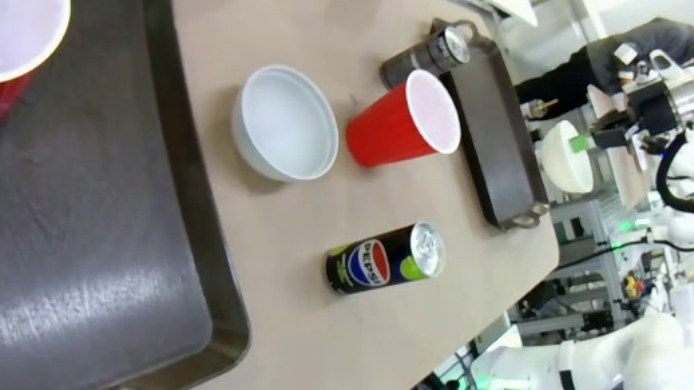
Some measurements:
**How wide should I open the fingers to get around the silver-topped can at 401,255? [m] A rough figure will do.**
0.05

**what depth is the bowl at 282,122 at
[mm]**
476

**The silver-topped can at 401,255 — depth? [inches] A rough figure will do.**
17

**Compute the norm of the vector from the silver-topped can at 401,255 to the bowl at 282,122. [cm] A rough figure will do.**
19

